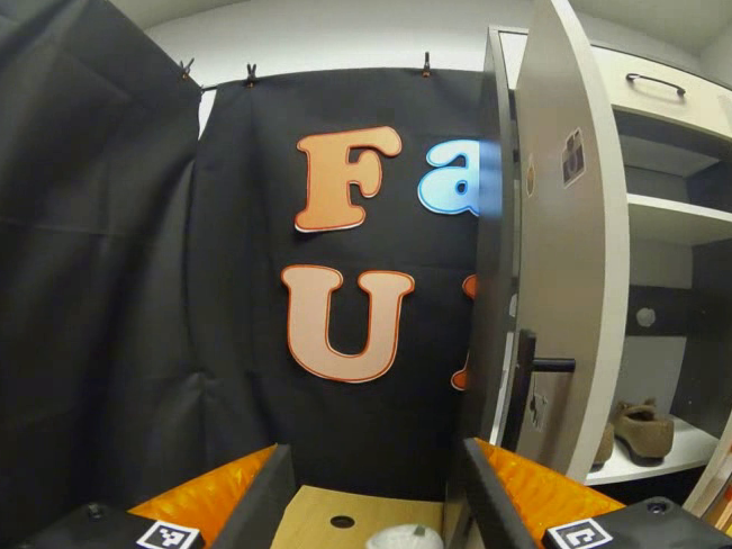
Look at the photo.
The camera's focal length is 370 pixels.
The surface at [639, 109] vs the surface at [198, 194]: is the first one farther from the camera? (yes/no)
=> no
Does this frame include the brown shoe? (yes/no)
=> yes
